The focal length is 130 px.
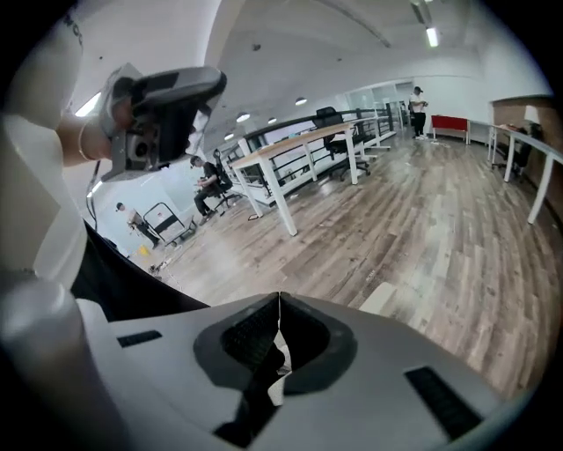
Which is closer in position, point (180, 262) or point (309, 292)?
point (309, 292)

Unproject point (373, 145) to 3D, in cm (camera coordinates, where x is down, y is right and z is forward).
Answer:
(-217.6, 245.9, 274.4)

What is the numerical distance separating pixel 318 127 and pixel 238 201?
6.789 ft

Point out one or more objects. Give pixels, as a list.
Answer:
- bin (383, 299)

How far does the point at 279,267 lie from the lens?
3.224 ft

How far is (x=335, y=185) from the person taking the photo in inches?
67.28

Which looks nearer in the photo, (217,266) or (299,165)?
(217,266)

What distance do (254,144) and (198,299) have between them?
187.4 centimetres

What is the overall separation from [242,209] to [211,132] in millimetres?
5812

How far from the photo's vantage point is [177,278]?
4.508ft

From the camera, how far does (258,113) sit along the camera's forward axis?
5.778 meters

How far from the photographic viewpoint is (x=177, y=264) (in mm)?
1653

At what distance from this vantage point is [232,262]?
124.2 cm

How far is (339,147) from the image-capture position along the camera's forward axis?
156.0 centimetres

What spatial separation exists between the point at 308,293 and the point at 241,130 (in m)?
8.049

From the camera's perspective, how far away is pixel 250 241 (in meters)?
1.402

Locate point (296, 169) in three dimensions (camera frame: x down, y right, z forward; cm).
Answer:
(-99.6, 28.8, 212.8)

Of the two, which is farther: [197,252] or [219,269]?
[197,252]
